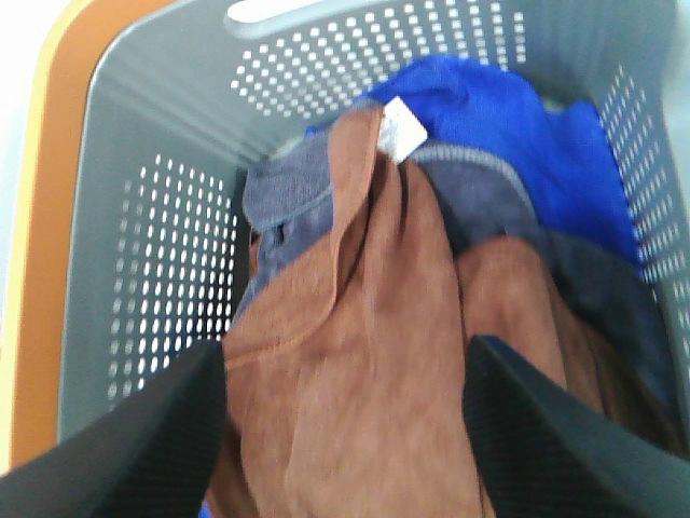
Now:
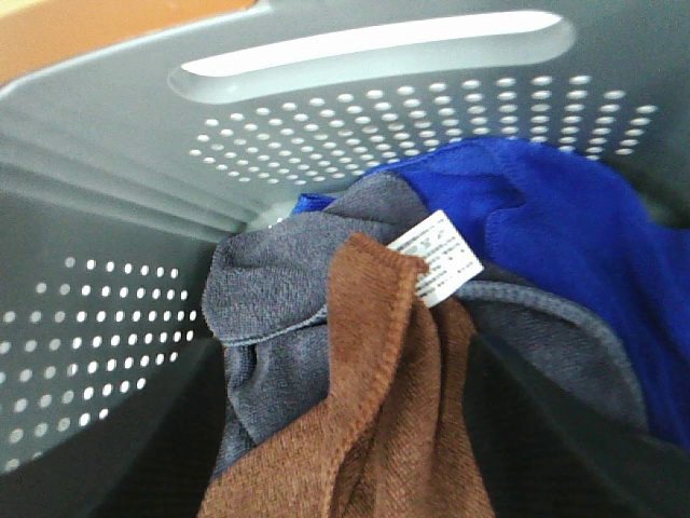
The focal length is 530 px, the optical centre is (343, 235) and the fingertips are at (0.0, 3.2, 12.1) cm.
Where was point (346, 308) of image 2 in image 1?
[341, 156]
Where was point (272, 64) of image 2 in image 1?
[284, 10]
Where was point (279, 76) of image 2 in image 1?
[290, 15]
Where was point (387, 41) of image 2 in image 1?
out of view
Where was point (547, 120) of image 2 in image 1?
[463, 35]
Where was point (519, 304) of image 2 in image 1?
[453, 160]
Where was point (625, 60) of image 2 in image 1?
out of view
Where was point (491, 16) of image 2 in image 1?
out of view
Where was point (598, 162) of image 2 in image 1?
[507, 70]
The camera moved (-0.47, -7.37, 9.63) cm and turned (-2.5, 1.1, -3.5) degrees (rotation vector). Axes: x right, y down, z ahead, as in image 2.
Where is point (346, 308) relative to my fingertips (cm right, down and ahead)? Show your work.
In image 1: (341, 156)
Lens distortion: small
Without the rotation = (341, 156) rotated by (2.5, -1.1, 3.5) degrees = (336, 132)
Parallax in y = 132 - 308 = -176 px
Pixels from centre = 132 - 235 = -103 px
Depth = (focal length * move down - pixels from centre * move ahead) / parallax = (530 * (-7.37) - (-103) * 9.63) / (-176) = (-3906.1 - (-991.89)) / (-176) = -2914.21 / (-176) = 16.6 cm
Right of the camera = (x - centre x) * depth / focal length = (346 - 343) * 16.6 / 530 = 0.1 cm
Down from the camera = (y - centre y) * depth / focal length = (308 - 235) * 16.6 / 530 = 2.3 cm
From the fingertips = (right, down, depth) - fingertips = (0.1, 2.3, 16.6) - (0.0, 3.2, 12.1) = (0.1, -0.9, 4.5) cm
Between the fingers? no
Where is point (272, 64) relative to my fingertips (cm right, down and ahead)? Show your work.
In image 1: (284, 10)
Lens distortion: small
Without the rotation = (284, 10) rotated by (2.5, -1.1, 3.5) degrees = (287, -22)
Parallax in y = -22 - 64 = -86 px
Pixels from centre = -22 - 235 = -257 px
Depth = (focal length * move down - pixels from centre * move ahead) / parallax = (530 * (-7.37) - (-257) * 9.63) / (-86) = (-3906.1 - (-2474.91)) / (-86) = -1431.19 / (-86) = 16.6 cm
Right of the camera = (x - centre x) * depth / focal length = (272 - 343) * 16.6 / 530 = -2.2 cm
Down from the camera = (y - centre y) * depth / focal length = (64 - 235) * 16.6 / 530 = -5.4 cm
From the fingertips = (right, down, depth) - fingertips = (-2.2, -5.4, 16.6) - (0.0, 3.2, 12.1) = (-2.2, -8.6, 4.5) cm
Between the fingers? no
